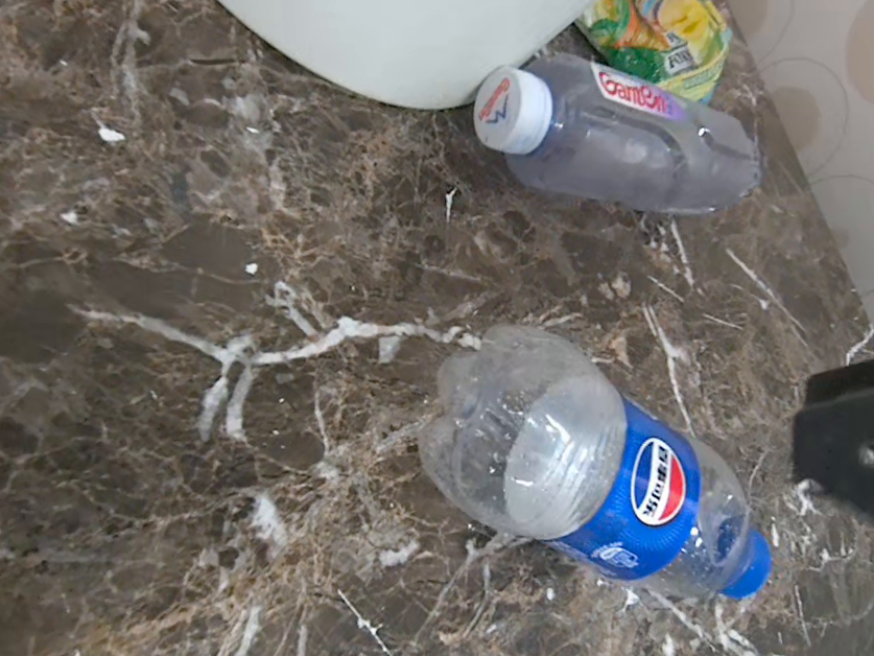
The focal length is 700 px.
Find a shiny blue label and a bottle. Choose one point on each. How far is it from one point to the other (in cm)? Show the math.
Shiny blue label: at (639, 531), depth ≈ 21.7 cm
Bottle: at (548, 457), depth ≈ 20.4 cm
Gap in the image plane ≈ 3.8 cm
Depth gap = 21.7 − 20.4 = 1.3 cm
Distance = √(gap in the image plane² + depth gap²) = √(3.8² + 1.3²) = 4.0 cm
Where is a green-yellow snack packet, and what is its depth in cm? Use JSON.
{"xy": [653, 26], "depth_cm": 42.4}
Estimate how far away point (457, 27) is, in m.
0.26
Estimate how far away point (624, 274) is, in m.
0.37
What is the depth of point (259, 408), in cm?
21.8
